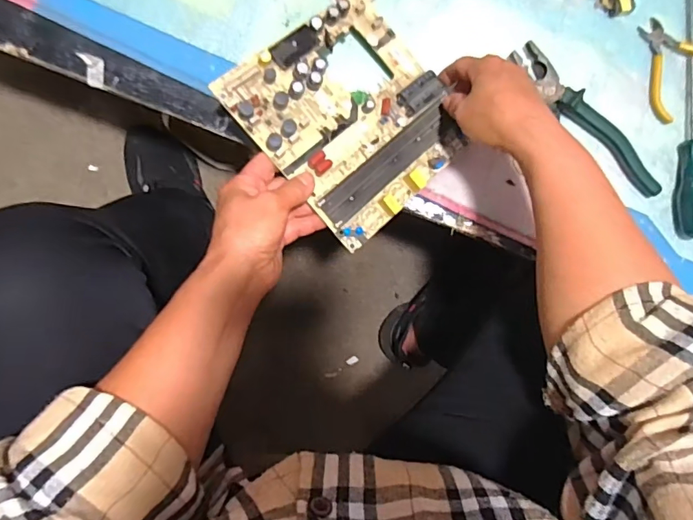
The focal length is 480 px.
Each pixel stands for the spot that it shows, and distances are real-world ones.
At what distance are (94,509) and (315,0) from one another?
1.471 ft

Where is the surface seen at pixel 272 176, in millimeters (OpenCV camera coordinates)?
(-63, -73, 418)

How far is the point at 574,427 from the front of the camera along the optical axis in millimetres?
309

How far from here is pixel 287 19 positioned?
472 mm

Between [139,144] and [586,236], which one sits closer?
[586,236]

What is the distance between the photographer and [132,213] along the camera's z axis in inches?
21.61

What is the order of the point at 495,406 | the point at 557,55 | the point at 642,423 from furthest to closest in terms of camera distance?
the point at 557,55 > the point at 495,406 > the point at 642,423

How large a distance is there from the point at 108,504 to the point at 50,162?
65.9 centimetres

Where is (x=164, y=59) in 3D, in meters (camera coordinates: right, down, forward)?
(-0.180, -0.200, 0.478)

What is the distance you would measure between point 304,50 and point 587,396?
35.7cm

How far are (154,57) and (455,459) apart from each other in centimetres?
46.3

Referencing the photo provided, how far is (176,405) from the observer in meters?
0.320

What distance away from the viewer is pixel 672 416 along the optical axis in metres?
0.249

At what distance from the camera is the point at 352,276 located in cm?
77.8

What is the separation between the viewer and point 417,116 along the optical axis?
1.478 ft

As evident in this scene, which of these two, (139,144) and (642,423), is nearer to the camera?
(642,423)

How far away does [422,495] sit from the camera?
274mm

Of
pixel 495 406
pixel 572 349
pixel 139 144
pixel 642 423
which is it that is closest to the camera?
pixel 642 423

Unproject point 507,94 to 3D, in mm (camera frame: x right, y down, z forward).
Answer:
(122, -125, 351)

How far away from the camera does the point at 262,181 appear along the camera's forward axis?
1.339ft

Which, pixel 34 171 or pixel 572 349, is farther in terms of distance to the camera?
pixel 34 171

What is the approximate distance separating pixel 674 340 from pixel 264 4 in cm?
45.1

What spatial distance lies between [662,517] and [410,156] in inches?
12.69
